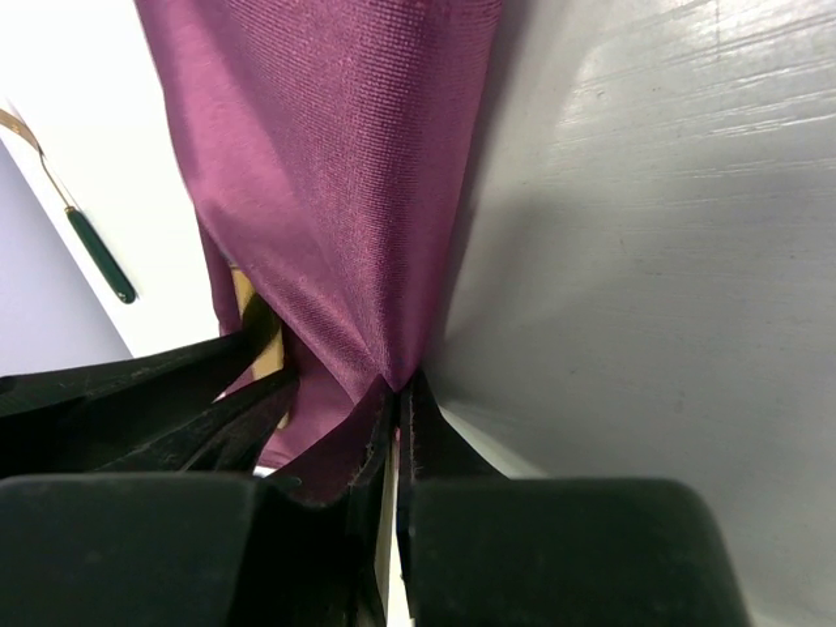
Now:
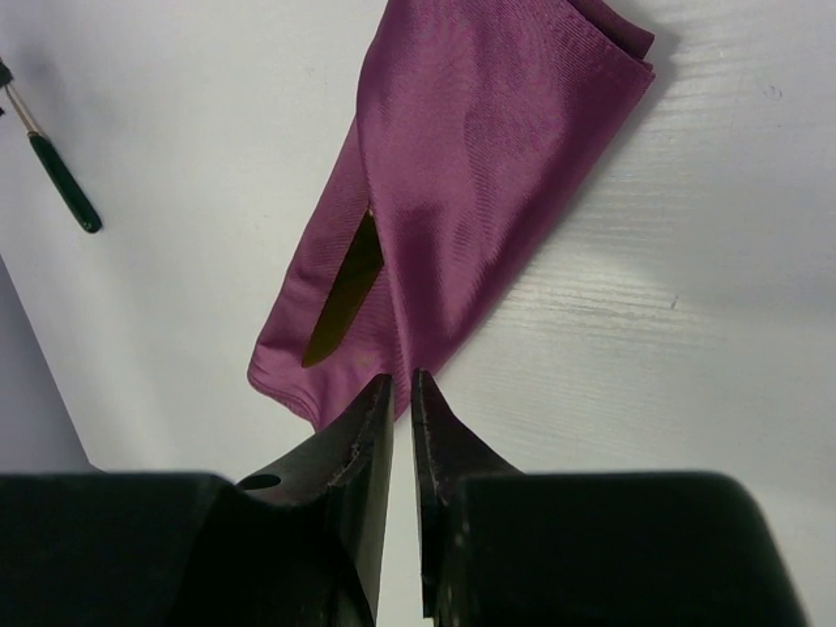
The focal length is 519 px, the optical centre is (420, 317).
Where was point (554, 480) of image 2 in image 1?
on the gripper
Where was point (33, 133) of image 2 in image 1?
[70, 208]
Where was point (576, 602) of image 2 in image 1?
on the gripper
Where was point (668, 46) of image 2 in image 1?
out of view
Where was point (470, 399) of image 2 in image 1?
hidden
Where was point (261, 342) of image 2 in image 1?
hidden
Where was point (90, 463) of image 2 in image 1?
hidden
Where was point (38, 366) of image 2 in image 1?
hidden
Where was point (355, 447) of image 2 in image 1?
on the gripper
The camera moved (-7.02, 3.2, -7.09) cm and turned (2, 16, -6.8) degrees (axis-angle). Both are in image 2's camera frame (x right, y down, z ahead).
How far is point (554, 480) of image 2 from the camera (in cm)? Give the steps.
In image 1: it moves with the camera, so can't triangulate
Depth ≈ 3.4 cm
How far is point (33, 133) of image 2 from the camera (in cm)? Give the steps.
In image 1: (70, 208)
Lens distortion: small
With the camera's turn undone = (70, 208) rotated by (-2, -16, 6.8) degrees = (-171, 137)
Parallax in x = -171 - 33 = -204 px
Pixels from centre = -171 - 420 = -591 px
Depth = (focal length * move right - pixels from centre * move ahead) / parallax = (519 * (-7.02) - (-591) * (-7.09)) / (-204) = (-3643.38 - 4190.19) / (-204) = -7833.57 / (-204) = 38.4 cm
